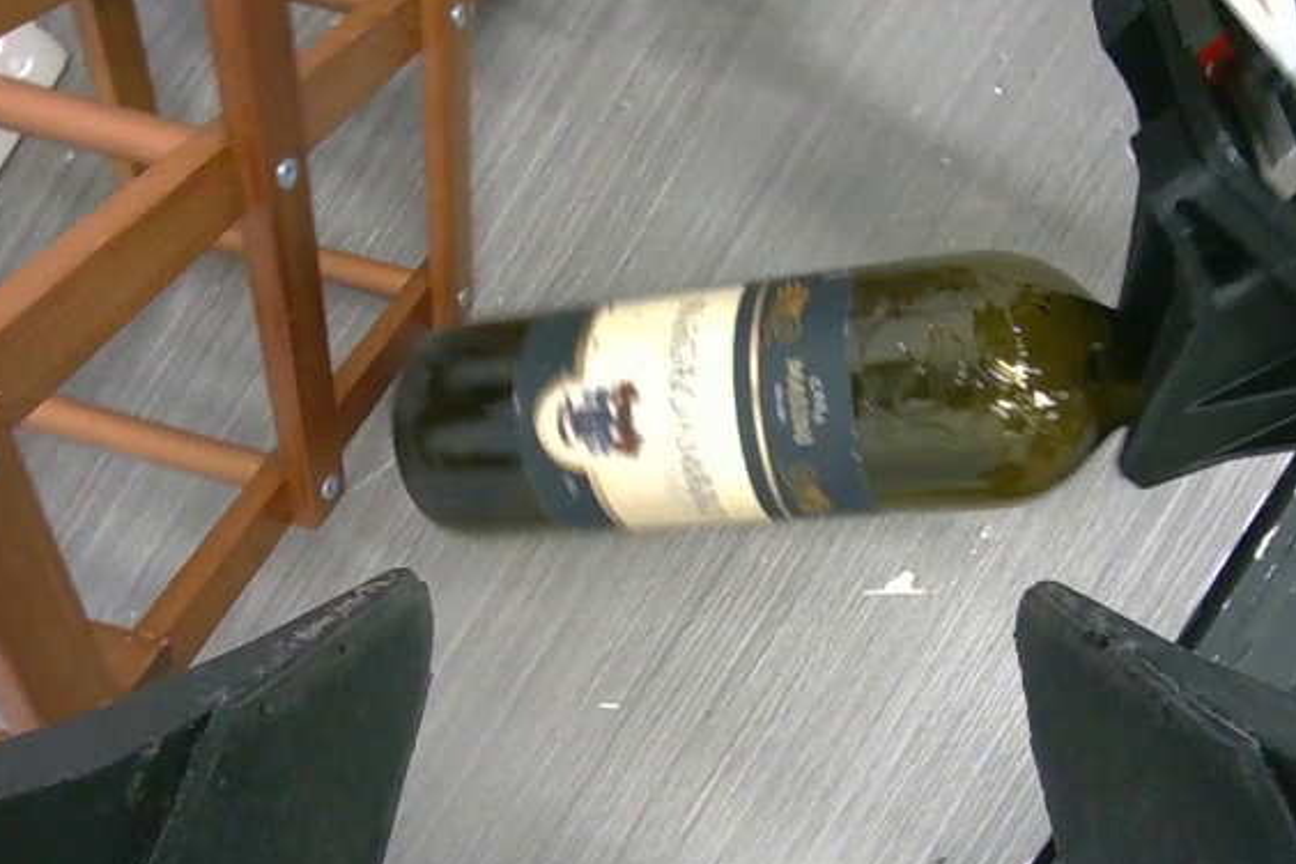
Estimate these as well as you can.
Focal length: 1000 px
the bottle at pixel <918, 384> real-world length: 21.7 cm.
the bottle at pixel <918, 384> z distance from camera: 25.6 cm.
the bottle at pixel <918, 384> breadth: 6.6 cm.
